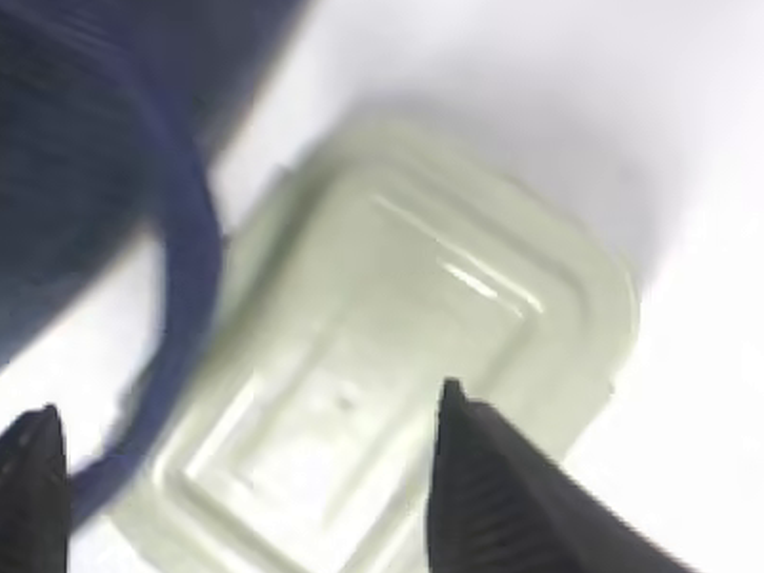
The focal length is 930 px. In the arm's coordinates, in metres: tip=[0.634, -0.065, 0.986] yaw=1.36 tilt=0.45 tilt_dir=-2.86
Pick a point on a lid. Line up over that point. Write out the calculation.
Lid: pixel (387, 400)
Spot straight below the gripper: (349, 348)
Gap right in the image ≈ 0.010 m
Gap up in the image ≈ -0.014 m
Image right, in the arm's axes = (cos(yaw), sin(yaw)) = (cos(1.36), sin(1.36)) = (0.209, 0.978)
Image up, in the arm's axes = (-sin(yaw), cos(yaw)) = (-0.978, 0.209)
Move = gap right · image right + gap up · image up = 0.010 · (0.209, 0.978) + (-0.014) · (-0.978, 0.209) = (0.016, 0.007) m
Goal = tip + move = (0.634, -0.065) + (0.016, 0.007) = (0.650, -0.058) m
Length of the move = √(0.016² + 0.007²) = 0.017 m
Lined up before moving (within 0.02 m)? 0.017 < 0.02, so yes
